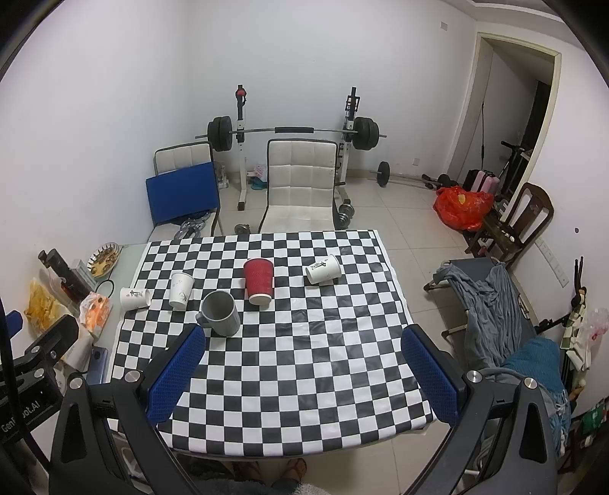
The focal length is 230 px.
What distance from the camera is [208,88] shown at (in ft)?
5.338

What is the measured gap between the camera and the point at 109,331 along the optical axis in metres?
0.523

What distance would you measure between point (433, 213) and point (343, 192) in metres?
1.041

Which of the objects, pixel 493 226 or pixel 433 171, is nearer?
pixel 493 226

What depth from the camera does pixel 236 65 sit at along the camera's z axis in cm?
151.9

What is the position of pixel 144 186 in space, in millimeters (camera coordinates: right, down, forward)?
(-948, -434, 1128)

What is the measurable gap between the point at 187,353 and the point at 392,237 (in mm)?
2028

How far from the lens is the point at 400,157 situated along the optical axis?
2475mm

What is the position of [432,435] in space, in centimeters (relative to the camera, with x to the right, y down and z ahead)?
(72.9, 98.7, 88.1)

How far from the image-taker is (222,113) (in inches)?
72.94

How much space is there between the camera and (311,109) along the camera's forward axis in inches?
77.46

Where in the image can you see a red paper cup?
(260, 282)

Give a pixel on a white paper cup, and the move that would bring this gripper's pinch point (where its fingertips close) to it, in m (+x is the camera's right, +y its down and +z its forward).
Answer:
(180,289), offset (-0.345, 0.052, 0.464)

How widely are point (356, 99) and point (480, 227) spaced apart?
1712 mm

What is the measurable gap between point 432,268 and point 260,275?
160.3 cm

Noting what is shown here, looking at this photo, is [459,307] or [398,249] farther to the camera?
[398,249]

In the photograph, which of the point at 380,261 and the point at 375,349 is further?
the point at 380,261

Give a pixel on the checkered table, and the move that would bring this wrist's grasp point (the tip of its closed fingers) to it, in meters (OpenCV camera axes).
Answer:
[297, 373], offset (-0.014, 0.240, 0.388)

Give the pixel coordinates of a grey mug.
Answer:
(221, 313)

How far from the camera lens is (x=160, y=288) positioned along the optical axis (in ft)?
2.127

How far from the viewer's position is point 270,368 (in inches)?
20.56
